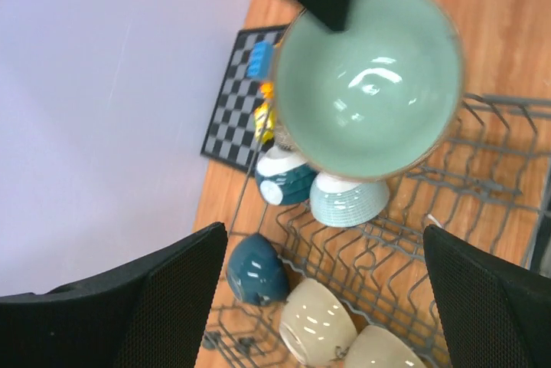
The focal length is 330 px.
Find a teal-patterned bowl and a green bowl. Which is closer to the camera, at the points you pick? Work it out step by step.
Teal-patterned bowl: pixel (347, 202), depth ≈ 41.2 cm
Green bowl: pixel (370, 80), depth ≈ 23.1 cm
Compare the depths: 23.1 < 41.2
Closer: green bowl
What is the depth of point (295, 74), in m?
0.224
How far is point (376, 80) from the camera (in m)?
0.229
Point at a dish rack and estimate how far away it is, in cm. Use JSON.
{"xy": [473, 191], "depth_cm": 39.0}
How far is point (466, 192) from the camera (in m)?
0.394
